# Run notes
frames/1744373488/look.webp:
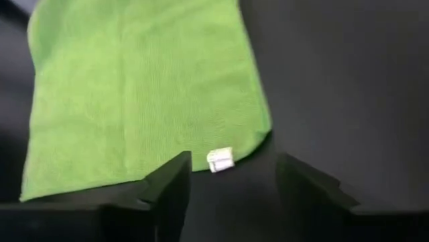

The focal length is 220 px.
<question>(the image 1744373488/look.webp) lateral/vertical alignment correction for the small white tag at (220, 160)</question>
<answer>left by 0.6 cm, down by 4.7 cm</answer>
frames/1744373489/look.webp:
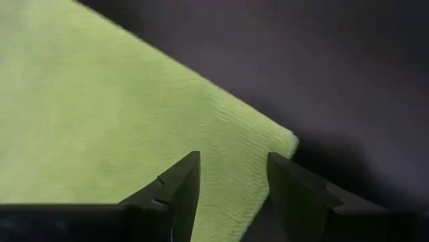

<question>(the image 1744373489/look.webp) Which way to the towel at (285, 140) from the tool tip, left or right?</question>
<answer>right</answer>
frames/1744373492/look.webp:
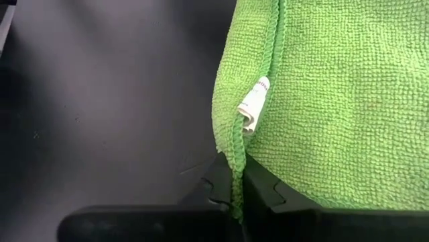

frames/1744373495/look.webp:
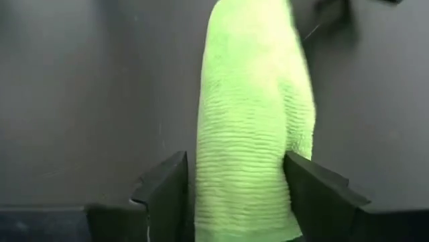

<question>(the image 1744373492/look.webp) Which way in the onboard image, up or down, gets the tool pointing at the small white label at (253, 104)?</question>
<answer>up</answer>
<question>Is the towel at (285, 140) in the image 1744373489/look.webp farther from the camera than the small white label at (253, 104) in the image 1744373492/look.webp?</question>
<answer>yes</answer>
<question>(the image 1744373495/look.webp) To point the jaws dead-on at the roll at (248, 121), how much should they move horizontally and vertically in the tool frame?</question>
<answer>right by 0.5 cm, up by 2.1 cm</answer>
